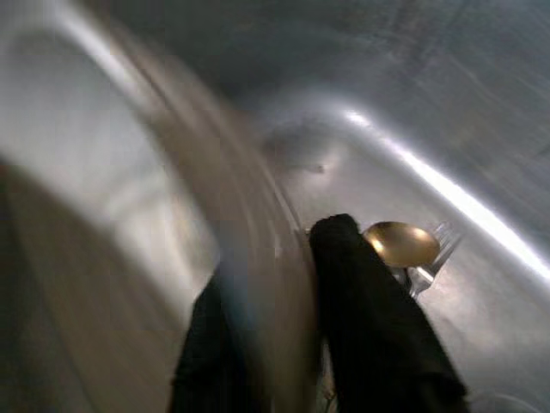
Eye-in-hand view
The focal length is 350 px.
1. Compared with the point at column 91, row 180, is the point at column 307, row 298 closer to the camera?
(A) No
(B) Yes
B
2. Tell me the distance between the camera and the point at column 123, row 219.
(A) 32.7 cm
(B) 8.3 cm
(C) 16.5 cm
C
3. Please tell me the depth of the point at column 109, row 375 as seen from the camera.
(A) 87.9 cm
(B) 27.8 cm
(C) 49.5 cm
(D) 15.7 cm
D
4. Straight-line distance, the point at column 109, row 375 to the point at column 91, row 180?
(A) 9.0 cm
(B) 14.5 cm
A
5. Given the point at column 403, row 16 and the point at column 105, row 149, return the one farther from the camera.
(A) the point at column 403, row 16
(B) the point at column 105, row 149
A
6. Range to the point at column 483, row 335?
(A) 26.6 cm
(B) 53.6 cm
A
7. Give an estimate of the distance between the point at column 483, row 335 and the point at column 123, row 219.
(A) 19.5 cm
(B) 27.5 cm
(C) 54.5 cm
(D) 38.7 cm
B
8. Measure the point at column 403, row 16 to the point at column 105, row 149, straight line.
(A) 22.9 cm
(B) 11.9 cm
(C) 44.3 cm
A
